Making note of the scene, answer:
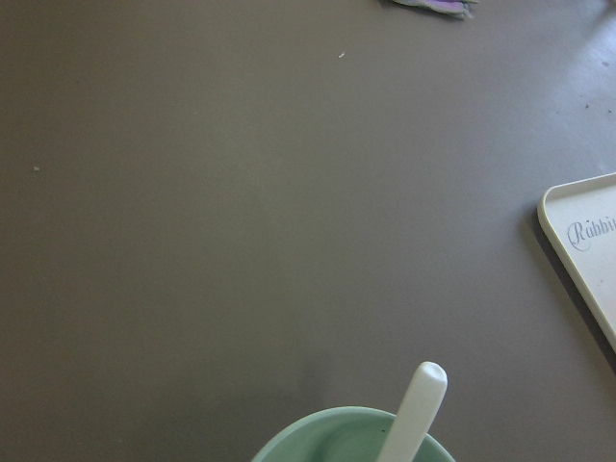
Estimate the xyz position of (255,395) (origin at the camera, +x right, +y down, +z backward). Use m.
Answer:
(-0.032, 0.097, -0.269)

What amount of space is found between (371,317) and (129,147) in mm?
204

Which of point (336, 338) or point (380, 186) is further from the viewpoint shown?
point (380, 186)

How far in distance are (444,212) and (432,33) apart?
0.198 metres

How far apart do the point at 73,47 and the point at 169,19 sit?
7.9 cm

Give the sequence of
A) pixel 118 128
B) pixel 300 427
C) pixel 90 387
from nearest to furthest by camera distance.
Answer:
pixel 300 427 < pixel 90 387 < pixel 118 128

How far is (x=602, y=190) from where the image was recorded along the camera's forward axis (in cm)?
40.9

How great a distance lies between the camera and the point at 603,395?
0.328 metres

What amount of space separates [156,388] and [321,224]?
15.2 cm

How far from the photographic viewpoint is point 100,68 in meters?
0.333

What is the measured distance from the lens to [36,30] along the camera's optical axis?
1.093 feet

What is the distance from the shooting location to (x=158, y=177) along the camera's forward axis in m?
0.307

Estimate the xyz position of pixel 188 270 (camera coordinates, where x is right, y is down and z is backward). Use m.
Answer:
(-0.077, 0.024, -0.287)

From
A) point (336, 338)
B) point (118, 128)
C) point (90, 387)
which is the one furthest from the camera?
point (118, 128)

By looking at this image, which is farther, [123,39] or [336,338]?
[123,39]

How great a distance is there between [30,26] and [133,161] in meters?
0.140

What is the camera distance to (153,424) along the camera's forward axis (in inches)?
9.86

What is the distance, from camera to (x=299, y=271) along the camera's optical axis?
30.6cm

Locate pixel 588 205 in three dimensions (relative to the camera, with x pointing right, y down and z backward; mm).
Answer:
(249, -25, -397)

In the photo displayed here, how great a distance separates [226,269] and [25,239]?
4.76 inches

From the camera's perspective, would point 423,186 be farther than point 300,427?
Yes

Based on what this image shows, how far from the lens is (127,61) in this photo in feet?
1.118

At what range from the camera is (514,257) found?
13.98 inches
